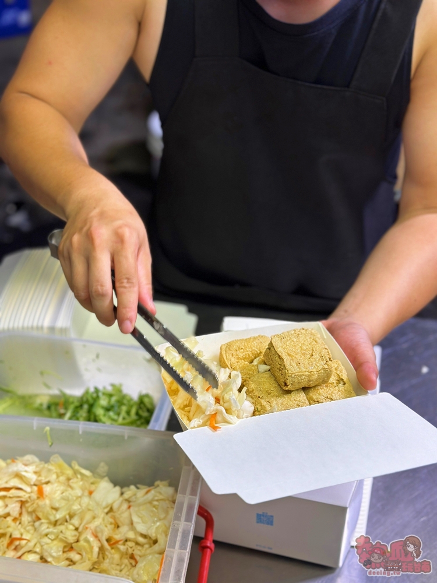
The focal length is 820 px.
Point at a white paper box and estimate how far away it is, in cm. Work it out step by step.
Pixel: (289, 522)
Opposite edges: (197, 521), (355, 524)
Size in pixels = sqrt((355 - 197)^2 + (524 - 521)^2) = 158 px
Actual size ≈ 15.4 cm
Depth = focal length * actual size / size in pixels = 820 * 15.4 / 158 = 79.9 cm
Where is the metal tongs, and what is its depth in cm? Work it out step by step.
Pixel: (161, 332)
Opposite edges: (49, 234), (216, 388)
Size in pixels = sqrt((216 - 49)^2 + (388 - 234)^2) = 227 px
Actual size ≈ 22.0 cm
Depth = focal length * actual size / size in pixels = 820 * 22.0 / 227 = 79.5 cm
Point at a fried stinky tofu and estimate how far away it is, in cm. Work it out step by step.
Pixel: (299, 359)
Opposite edges: (267, 347), (331, 371)
Size in pixels = sqrt((331 - 267)^2 + (371 - 347)^2) = 68 px
Actual size ≈ 6.5 cm
Depth = focal length * actual size / size in pixels = 820 * 6.5 / 68 = 78.4 cm
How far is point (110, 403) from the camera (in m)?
1.004
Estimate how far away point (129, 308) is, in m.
0.798
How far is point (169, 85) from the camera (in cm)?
103.4
